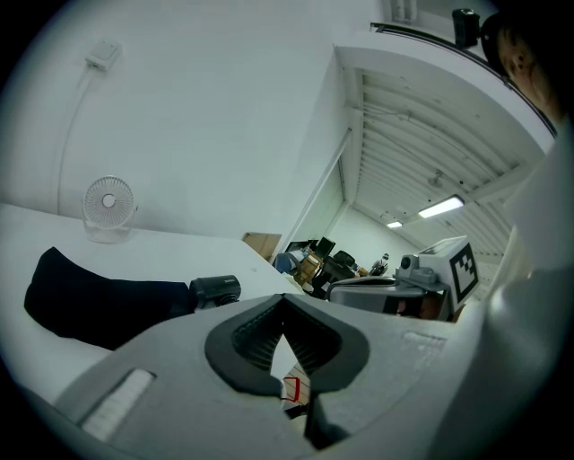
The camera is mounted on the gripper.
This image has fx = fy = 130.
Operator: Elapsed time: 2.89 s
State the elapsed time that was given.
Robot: The elapsed time given is 2.89 s.
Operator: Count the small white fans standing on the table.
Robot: One fan
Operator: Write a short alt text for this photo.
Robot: A wide-angle wrist-camera view shows dark gripper jaws near a white table in a room with a ribbed white ceiling.
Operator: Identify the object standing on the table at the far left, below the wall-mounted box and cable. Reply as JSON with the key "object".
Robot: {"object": "small white fan"}
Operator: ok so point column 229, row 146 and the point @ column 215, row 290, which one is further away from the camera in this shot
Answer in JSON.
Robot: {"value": "point column 229, row 146"}
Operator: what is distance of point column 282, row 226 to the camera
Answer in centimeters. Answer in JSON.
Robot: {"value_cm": 155.6}
